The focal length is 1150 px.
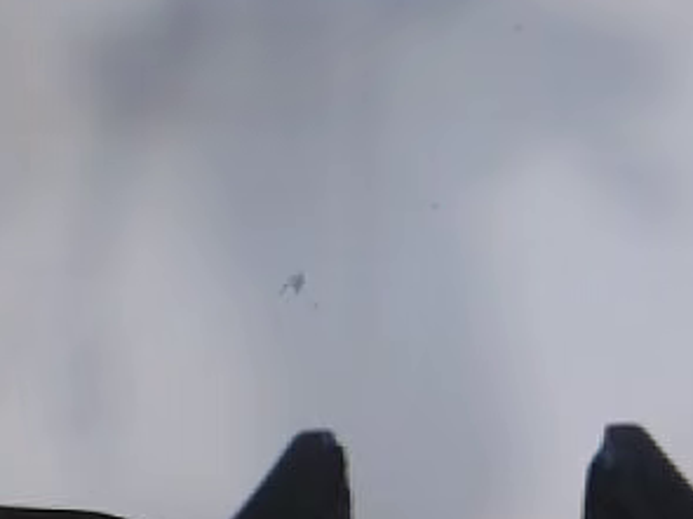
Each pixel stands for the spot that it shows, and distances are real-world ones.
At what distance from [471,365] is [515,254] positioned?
0.04m

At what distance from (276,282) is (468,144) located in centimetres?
7.2

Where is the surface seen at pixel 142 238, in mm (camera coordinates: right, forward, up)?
(-62, 360, 7)

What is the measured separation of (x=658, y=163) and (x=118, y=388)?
0.18 meters

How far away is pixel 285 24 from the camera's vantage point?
350 millimetres

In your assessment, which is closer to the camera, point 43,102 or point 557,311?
point 557,311

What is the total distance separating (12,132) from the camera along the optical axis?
1.201ft

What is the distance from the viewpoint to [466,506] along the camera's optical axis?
0.35m

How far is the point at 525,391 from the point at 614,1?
119 millimetres

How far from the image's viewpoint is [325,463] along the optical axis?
0.354 ft

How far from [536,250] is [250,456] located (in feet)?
0.35

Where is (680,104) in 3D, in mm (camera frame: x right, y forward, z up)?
(98, 329, 45)

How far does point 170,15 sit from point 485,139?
103 millimetres

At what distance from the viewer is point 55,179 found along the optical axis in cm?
36.4

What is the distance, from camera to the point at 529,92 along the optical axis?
0.34 m

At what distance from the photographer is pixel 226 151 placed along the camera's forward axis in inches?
13.95

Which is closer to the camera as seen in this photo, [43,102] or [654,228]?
[654,228]

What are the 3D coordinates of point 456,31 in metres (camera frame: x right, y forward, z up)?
(0.033, 0.340, 0.068)

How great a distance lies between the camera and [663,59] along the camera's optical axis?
0.33m

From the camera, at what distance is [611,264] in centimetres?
33.5
